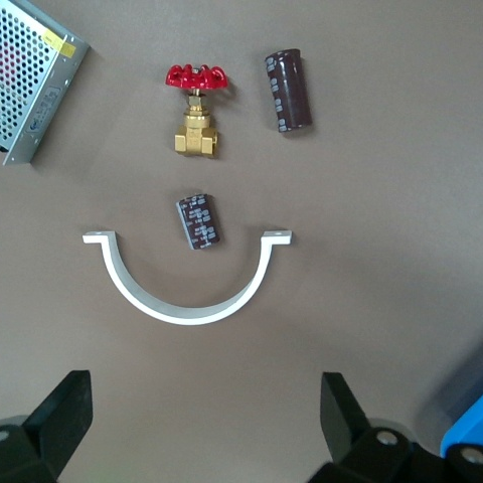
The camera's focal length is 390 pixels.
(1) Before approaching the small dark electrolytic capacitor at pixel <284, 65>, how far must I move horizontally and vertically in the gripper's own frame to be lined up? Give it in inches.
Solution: Right: 2.1 inches and up: 7.6 inches.
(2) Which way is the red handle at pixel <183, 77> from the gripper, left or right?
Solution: Left.
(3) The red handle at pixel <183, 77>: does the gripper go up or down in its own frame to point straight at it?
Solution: Up.
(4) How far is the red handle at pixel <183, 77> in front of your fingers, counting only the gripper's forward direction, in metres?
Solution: Approximately 0.157 metres.
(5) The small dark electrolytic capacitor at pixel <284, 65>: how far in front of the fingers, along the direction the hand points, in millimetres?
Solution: Approximately 165 millimetres.
